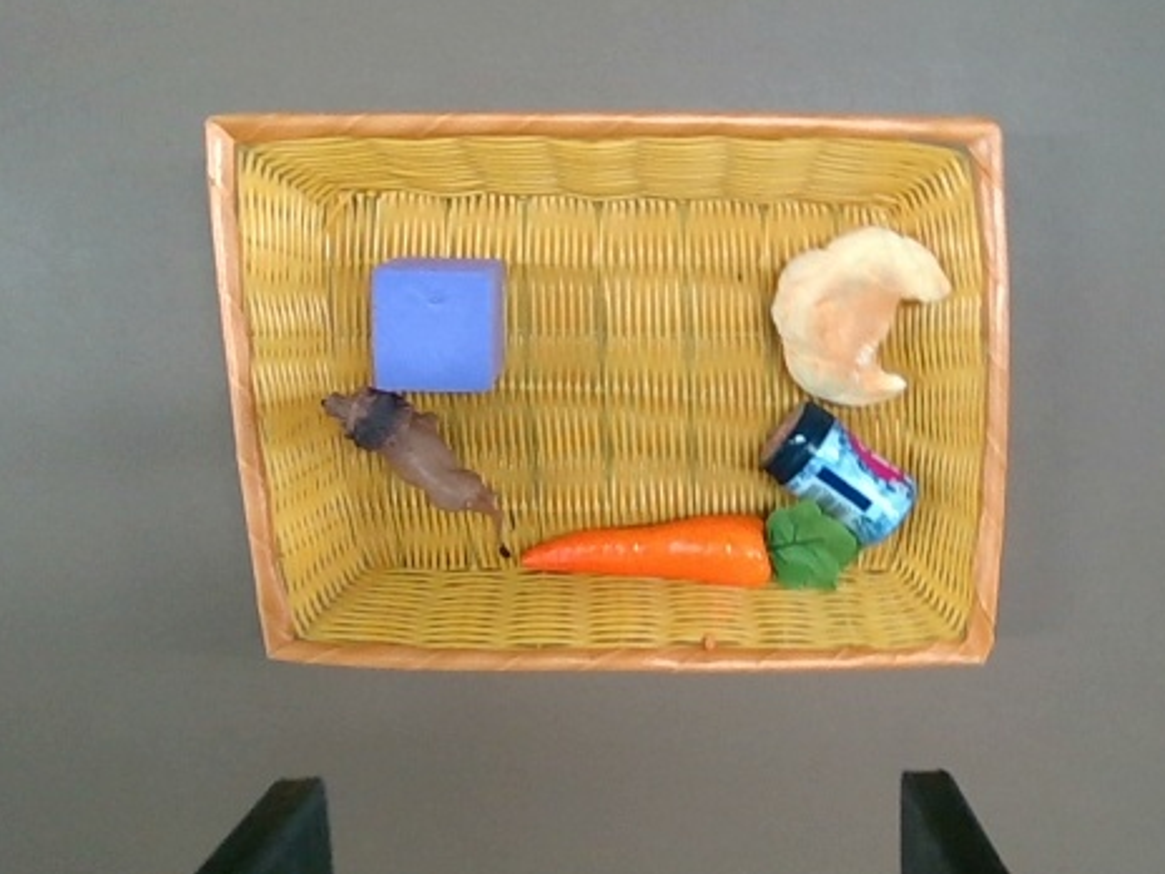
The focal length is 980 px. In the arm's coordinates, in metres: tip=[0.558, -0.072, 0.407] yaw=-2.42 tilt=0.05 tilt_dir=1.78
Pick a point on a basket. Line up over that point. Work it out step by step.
Basket: pixel (641, 229)
Spot straight below the gripper: (674, 429)
Offset right in the image ≈ -0.016 m
Offset up in the image ≈ 0.112 m
Image right, in the arm's axes = (cos(yaw), sin(yaw)) = (cos(-2.42), sin(-2.42)) = (-0.751, -0.661)
Image up, in the arm's axes = (-sin(yaw), cos(yaw)) = (0.661, -0.751)
Move = offset right × image right + offset up × image up = -0.016 × (-0.751, -0.661) + 0.112 × (0.661, -0.751) = (0.086, -0.074) m
Target = tip + move = (0.558, -0.072) + (0.086, -0.074) = (0.644, -0.146) m
Length of the move = √(0.086² + (-0.074)²) = 0.113 m
Lined up before the move (within 0.02 m)? 0.113 ≥ 0.02, so no
